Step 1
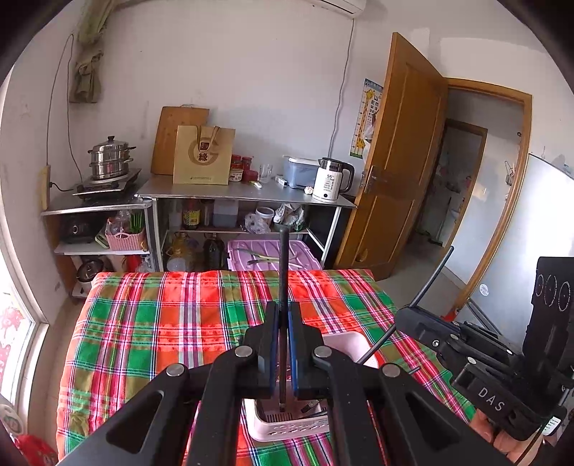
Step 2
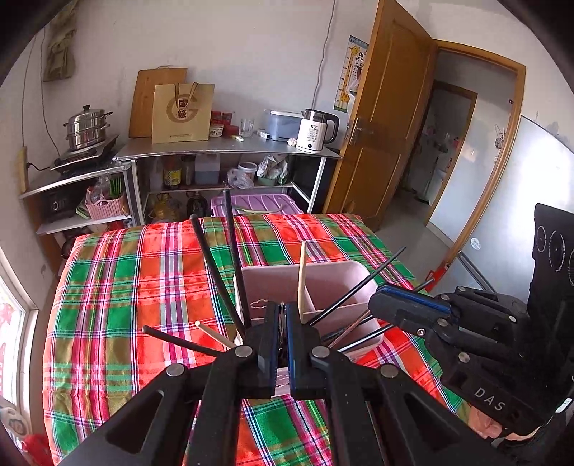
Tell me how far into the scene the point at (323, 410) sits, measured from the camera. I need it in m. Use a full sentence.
Looking through the camera, the point at (323, 410) is about 0.228m away.

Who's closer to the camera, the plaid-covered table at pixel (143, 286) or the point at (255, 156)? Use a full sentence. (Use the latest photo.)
Of the plaid-covered table at pixel (143, 286) and the point at (255, 156), the one in front from the camera's view is the plaid-covered table at pixel (143, 286).

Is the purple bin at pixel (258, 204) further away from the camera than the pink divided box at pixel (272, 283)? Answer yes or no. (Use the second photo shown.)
Yes

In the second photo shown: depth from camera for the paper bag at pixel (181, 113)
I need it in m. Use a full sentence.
Seen from the camera, the paper bag at pixel (181, 113) lies at a depth of 0.853m.

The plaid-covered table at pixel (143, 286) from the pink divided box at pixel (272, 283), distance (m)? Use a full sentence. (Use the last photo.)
The straight-line distance between the plaid-covered table at pixel (143, 286) and the pink divided box at pixel (272, 283) is 0.244m.

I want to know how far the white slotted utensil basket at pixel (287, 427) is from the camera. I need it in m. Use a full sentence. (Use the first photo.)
The picture puts the white slotted utensil basket at pixel (287, 427) at a depth of 0.196m.

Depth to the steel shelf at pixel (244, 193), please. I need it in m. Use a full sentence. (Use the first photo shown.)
Judging by eye, the steel shelf at pixel (244, 193) is 1.093m from the camera.

